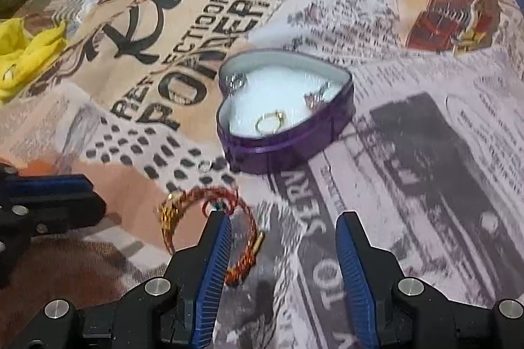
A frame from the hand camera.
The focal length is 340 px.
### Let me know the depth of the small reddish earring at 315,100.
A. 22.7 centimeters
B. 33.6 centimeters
A

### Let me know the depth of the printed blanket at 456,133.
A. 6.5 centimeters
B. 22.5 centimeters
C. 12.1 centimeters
B

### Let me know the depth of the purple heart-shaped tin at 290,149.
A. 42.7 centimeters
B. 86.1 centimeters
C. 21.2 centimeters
C

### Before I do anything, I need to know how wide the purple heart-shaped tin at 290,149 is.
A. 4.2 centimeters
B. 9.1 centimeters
B

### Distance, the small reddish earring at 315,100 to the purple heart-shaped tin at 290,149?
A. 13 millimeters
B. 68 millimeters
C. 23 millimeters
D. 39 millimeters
D

